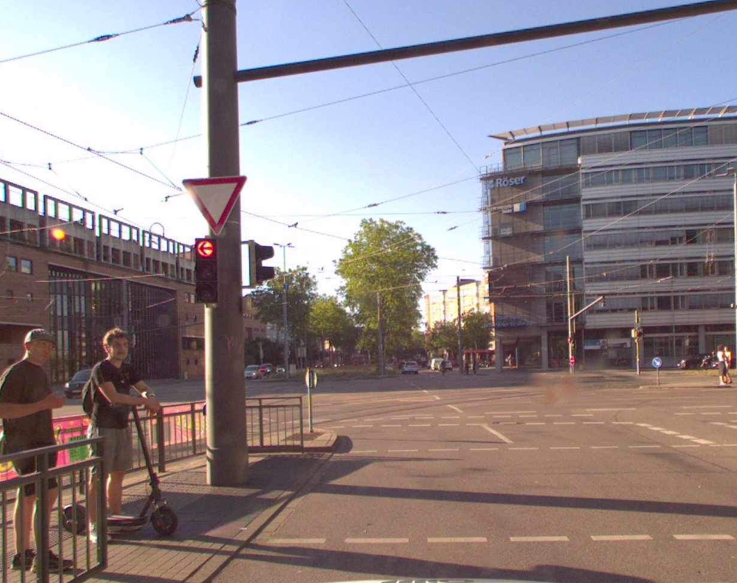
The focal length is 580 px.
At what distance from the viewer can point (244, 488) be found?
7.18m

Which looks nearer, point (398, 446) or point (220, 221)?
point (220, 221)

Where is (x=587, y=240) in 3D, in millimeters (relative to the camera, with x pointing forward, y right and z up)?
(59316, 22769, 5240)

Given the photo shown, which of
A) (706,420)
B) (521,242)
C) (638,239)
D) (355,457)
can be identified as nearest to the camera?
(355,457)

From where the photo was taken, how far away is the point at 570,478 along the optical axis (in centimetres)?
709

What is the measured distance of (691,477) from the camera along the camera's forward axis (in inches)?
272

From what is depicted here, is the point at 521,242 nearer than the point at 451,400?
No

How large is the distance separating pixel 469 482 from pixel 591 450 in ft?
10.7

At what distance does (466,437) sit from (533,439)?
51.8 inches

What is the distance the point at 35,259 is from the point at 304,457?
63.3 m

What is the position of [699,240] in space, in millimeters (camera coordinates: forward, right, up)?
(56761, 33439, 5112)

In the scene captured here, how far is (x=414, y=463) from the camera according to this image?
8405mm

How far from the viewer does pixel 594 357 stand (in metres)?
59.8

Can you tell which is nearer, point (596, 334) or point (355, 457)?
point (355, 457)

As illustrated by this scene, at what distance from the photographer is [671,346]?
56.9 metres

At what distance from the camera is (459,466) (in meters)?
8.07

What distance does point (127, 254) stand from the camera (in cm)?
8049

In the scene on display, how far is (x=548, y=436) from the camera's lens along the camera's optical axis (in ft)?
36.7

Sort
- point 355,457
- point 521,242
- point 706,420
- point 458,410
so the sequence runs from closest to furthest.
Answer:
point 355,457, point 706,420, point 458,410, point 521,242

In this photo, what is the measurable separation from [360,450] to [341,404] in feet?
39.3

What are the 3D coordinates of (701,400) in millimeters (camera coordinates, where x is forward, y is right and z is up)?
(17939, 10968, -3482)

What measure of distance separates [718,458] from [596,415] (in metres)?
6.59

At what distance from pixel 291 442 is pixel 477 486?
4682mm
